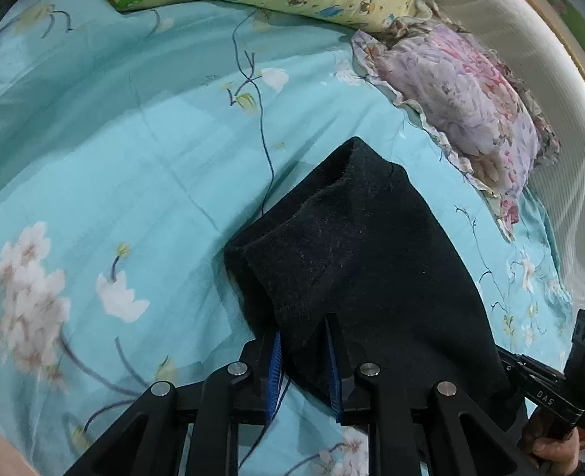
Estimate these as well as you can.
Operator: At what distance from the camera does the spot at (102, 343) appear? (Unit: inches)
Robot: Around 3.1 in
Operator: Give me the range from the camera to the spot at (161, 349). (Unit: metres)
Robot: Around 0.091 m
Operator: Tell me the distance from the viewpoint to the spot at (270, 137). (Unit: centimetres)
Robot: Around 16.4 cm
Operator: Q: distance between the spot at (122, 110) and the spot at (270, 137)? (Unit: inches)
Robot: Around 4.0 in
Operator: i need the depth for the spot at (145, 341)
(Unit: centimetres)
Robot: Around 8.9 cm
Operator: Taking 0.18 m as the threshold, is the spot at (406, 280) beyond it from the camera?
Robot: Nope
